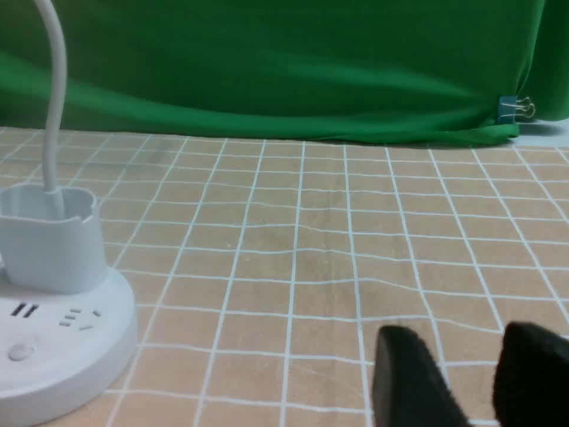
Measure how far the surface at (127, 305) and the surface at (282, 394) are from each other. Report lengths in millimetres. I'd say 114 mm.
In terms of distance to the camera, which is greater: the surface at (269, 349) or the surface at (171, 56)? Looks like the surface at (171, 56).
Answer this for the image: the surface at (164, 171) closer to the camera than the surface at (127, 305)? Reply YES or NO. NO
The surface at (282, 394) — depth? Report lengths in millimetres. I'd estimate 327 mm.
Please report the distance between the lens and the surface at (109, 247). Report lengths in millimetres. Its depth is about 445 mm.
